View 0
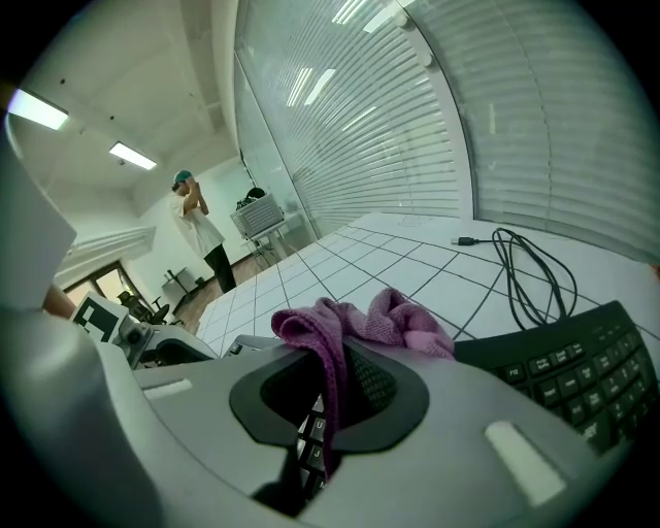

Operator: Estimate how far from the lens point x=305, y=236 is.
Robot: Close to 1.582 metres.
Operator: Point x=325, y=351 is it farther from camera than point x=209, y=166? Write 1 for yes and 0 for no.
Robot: 0
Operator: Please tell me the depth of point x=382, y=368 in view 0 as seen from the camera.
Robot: That's 0.063 metres.
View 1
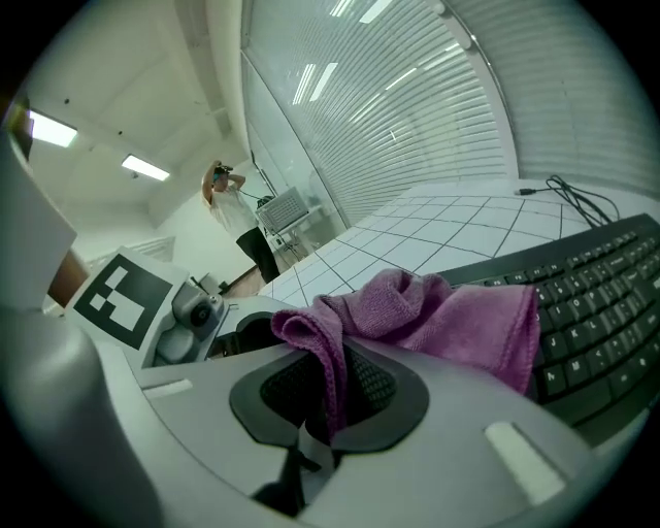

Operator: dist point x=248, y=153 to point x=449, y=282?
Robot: 4.464 metres or so.
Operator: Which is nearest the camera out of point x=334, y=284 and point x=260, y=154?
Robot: Point x=334, y=284 is closer to the camera.
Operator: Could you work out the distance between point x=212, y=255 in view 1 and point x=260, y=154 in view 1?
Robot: They're about 2.998 metres apart.
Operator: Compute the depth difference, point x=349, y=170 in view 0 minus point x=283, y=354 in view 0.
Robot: 0.484 metres behind.
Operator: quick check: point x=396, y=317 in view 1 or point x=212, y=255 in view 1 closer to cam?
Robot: It looks like point x=396, y=317 in view 1 is nearer.
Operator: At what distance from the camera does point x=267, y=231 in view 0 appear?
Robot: That's 1.417 metres.
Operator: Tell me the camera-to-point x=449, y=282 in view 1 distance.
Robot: It's 0.116 metres away.
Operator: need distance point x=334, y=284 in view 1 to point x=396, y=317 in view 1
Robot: roughly 0.161 metres
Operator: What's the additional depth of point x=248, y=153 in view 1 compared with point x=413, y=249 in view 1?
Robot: It's 2.833 metres deeper.
